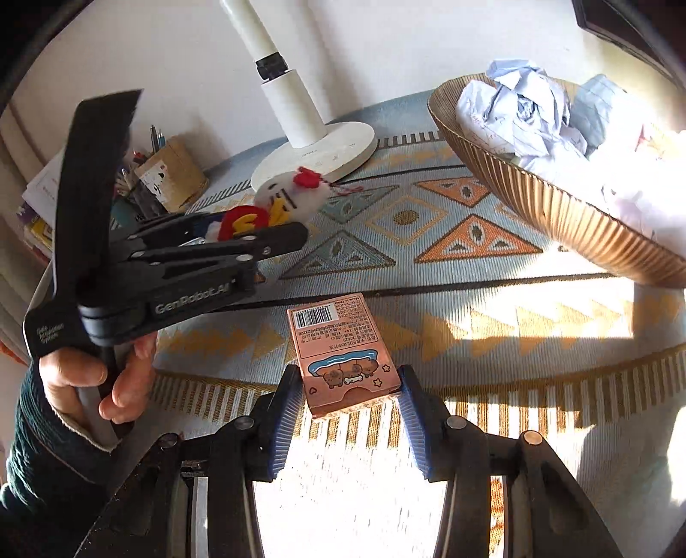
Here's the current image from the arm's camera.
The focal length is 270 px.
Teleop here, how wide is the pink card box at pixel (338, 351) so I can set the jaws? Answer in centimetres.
4
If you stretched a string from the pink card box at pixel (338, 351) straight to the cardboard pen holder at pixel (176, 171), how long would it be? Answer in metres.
0.42
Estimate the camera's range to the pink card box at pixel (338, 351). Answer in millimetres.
116
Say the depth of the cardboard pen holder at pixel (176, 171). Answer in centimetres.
33
